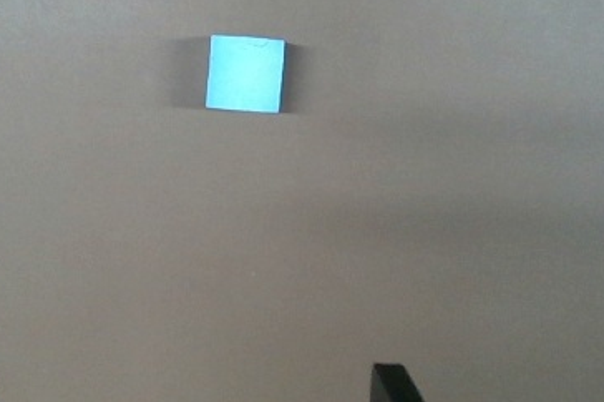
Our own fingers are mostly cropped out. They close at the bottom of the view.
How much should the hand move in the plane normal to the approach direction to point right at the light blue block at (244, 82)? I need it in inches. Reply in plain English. In gripper coordinates, pointing the fingers straight at the light blue block at (244, 82) calls for a shift of 1.1 inches to the right and 3.6 inches up.
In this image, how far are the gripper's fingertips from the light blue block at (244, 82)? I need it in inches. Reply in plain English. Measured from the fingertips, the light blue block at (244, 82) is 15.1 inches away.
